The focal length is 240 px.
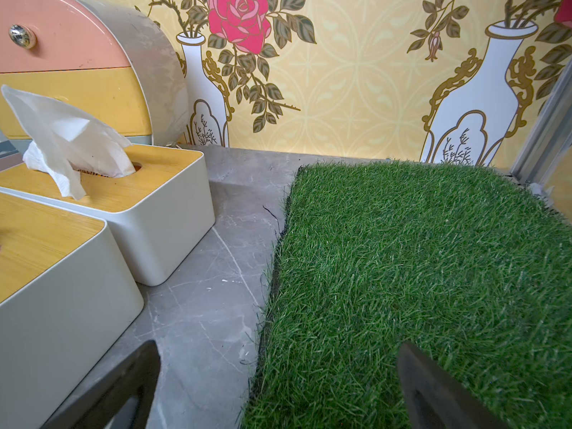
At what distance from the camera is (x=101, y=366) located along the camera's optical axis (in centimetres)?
19.1

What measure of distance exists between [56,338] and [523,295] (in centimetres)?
38.4

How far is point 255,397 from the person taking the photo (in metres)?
0.167

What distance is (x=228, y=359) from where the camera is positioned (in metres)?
0.196

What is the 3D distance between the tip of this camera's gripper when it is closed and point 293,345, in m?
0.110

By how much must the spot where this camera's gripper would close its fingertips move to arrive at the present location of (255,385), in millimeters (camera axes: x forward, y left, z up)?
(82, 18, -68)

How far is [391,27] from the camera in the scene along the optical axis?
1.359 feet

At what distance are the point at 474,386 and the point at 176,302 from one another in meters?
0.251

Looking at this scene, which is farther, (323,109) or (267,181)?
(323,109)

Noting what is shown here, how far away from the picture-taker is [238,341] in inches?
8.20

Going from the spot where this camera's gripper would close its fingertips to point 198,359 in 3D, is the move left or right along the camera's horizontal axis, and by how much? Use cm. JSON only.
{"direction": "left", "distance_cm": 6.8}

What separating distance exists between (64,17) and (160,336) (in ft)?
1.148

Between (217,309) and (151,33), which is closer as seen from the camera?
(217,309)

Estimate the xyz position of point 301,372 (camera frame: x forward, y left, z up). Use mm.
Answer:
(179, -11, -109)

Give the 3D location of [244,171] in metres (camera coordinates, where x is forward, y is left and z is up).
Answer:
(0.469, 0.082, 0.078)

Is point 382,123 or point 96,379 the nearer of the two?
point 96,379

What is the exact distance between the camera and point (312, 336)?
200 mm

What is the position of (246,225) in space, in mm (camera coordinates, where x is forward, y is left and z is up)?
(335, 55, -14)

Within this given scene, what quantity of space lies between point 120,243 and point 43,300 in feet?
0.244

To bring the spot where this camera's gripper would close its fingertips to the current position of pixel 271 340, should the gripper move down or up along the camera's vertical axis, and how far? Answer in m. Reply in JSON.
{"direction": "down", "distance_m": 0.046}

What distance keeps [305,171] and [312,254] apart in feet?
0.650

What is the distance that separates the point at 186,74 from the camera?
20.33 inches

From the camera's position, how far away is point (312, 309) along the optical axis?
0.220 metres

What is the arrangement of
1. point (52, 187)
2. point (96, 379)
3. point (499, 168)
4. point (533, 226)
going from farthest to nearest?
point (499, 168)
point (533, 226)
point (52, 187)
point (96, 379)

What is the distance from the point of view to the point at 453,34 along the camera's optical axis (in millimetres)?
404

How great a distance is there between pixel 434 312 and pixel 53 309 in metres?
0.297

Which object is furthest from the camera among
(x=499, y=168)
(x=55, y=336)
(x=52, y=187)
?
(x=499, y=168)
